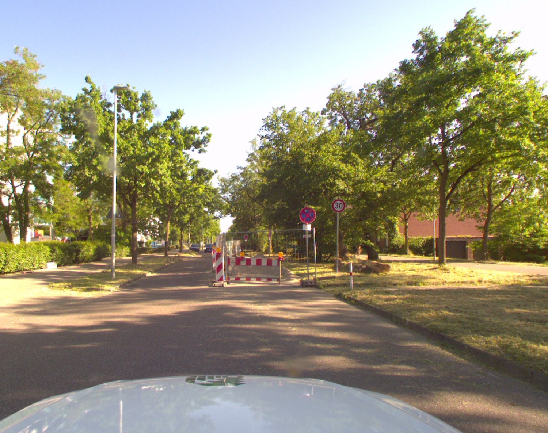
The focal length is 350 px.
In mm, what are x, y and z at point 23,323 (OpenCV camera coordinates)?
(-5265, 2209, 6483)

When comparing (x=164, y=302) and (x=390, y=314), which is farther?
(x=164, y=302)

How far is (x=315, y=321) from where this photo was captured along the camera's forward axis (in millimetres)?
7139

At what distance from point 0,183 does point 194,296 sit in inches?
747

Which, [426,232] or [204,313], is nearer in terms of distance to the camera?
[204,313]

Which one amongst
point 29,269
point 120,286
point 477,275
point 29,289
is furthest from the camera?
point 29,269

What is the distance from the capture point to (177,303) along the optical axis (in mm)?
8853

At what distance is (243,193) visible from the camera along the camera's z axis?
154ft

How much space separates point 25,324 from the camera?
6.32 m

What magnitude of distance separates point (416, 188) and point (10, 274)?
1987 centimetres

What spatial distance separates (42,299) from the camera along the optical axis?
9.43m

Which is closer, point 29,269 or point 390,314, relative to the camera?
point 390,314

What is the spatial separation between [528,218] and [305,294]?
891 inches

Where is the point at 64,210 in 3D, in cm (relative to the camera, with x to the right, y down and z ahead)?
(-3506, -116, 5403)

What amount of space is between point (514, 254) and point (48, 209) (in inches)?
1306

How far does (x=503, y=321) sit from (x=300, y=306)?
12.6ft

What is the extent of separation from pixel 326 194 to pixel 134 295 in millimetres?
14847

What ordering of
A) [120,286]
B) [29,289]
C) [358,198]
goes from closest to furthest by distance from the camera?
[29,289] → [120,286] → [358,198]

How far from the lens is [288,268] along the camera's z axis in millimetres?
20031

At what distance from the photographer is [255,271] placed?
1846 centimetres

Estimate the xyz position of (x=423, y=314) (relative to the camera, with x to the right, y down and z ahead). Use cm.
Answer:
(272, 185, 722)

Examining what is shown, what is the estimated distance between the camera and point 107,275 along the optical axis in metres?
15.8

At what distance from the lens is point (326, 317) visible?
7.49m
